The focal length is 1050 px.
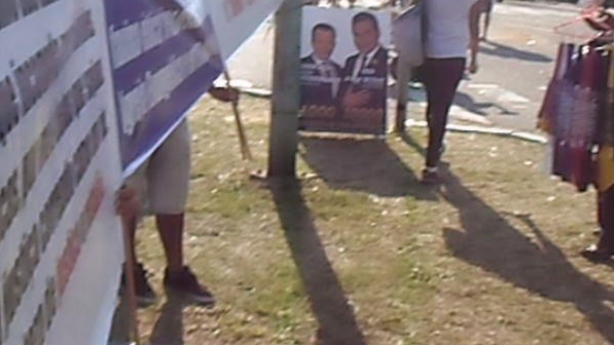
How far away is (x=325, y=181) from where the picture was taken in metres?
7.37

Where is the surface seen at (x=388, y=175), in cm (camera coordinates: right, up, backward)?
(59, -2, -766)

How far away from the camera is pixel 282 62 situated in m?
7.15

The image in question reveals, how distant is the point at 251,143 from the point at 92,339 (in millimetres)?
5683

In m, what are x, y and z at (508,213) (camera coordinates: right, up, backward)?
(1.29, -0.26, -6.76)

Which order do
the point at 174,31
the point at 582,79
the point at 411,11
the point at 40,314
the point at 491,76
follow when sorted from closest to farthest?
the point at 40,314
the point at 174,31
the point at 582,79
the point at 411,11
the point at 491,76

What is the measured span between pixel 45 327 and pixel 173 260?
2605 mm

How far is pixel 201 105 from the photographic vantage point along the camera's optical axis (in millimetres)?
9822

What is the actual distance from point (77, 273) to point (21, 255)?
25.5 inches

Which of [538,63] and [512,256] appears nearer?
[512,256]

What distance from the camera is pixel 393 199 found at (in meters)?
6.96

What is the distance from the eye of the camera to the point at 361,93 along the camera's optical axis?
339 inches

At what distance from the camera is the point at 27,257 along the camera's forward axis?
217 cm

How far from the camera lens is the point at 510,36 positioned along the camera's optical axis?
2100 cm

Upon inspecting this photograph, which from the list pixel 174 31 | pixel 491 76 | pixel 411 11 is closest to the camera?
pixel 174 31

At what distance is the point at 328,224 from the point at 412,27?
163 centimetres

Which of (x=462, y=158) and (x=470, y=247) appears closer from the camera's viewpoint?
(x=470, y=247)

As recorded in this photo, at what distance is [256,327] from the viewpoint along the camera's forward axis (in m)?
4.65

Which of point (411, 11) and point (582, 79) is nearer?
point (582, 79)

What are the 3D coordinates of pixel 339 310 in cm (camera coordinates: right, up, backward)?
(15, -63, -489)

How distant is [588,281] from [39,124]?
12.6 feet

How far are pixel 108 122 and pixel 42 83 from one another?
33.5 inches

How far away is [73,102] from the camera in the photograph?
2.73 meters
